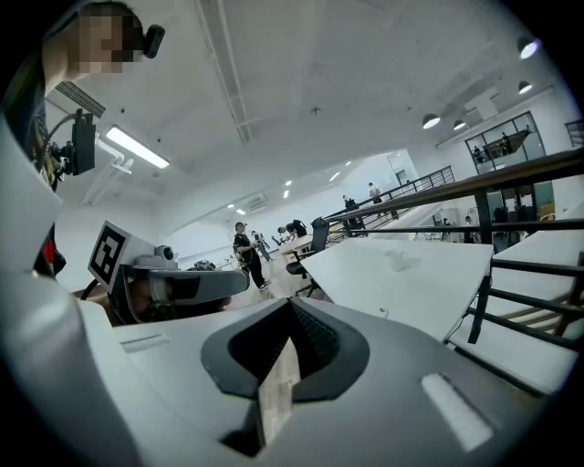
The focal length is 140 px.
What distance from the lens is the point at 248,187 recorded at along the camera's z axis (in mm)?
2944

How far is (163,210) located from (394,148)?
6.731 metres

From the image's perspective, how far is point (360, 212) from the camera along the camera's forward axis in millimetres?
1224

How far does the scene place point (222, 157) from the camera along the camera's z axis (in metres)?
2.679

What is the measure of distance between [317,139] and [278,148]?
37.81 inches

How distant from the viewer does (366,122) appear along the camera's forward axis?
289.0cm

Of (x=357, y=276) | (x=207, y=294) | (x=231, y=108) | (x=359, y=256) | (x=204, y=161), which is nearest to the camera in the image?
(x=207, y=294)

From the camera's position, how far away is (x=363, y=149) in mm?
3197

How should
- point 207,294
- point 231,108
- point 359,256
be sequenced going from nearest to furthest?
point 207,294 < point 359,256 < point 231,108

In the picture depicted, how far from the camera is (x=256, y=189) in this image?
2984 millimetres

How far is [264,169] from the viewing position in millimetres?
2918

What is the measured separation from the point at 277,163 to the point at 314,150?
941 mm

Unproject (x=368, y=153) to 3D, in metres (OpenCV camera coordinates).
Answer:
(2.144, -2.187, 3.262)

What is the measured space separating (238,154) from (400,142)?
4.882 metres

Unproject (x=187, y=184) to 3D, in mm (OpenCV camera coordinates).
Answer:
(-2399, -1086, 2643)

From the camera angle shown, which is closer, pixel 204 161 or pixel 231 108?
pixel 231 108

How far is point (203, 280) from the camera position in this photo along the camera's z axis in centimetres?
11.3

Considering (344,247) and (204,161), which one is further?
(204,161)

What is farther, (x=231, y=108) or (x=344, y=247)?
(x=231, y=108)

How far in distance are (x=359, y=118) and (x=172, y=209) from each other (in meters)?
5.282

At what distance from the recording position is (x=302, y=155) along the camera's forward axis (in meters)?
2.982

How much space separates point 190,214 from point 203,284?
11.637 feet

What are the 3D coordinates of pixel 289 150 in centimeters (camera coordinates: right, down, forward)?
(-4.3, -188.2, 289.6)
